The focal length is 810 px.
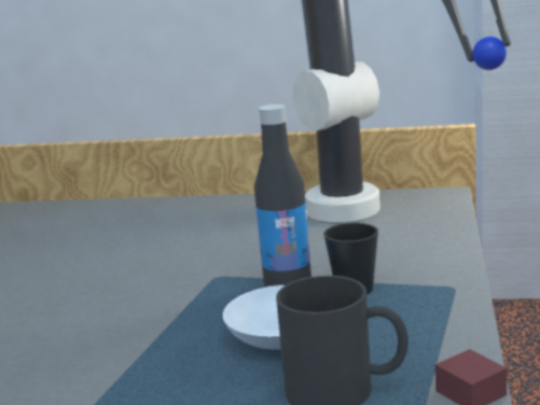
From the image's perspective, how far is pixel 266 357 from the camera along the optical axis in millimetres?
847

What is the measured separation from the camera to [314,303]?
786 millimetres

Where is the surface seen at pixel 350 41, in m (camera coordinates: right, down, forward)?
(0.118, -0.234, 1.180)

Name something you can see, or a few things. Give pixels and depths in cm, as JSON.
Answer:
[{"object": "ball", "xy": [489, 53], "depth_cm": 93.3}, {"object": "cup", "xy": [352, 253], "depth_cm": 94.0}, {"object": "block", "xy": [471, 380], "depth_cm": 71.0}, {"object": "bottle", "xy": [280, 205], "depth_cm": 93.7}]

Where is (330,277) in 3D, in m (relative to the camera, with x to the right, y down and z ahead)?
(0.058, 0.072, 0.776)

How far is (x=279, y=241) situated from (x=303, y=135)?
0.439 metres

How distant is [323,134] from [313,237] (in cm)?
15.7

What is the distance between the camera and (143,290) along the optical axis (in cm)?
104.8

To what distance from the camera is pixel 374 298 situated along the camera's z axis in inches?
37.69

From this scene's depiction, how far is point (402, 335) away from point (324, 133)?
527 millimetres

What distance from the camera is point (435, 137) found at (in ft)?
4.333

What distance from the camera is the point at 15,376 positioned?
861 millimetres

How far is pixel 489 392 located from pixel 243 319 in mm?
299

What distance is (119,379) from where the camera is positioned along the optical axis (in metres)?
0.832

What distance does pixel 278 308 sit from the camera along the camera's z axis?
0.731 m

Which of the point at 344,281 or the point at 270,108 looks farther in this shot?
the point at 270,108
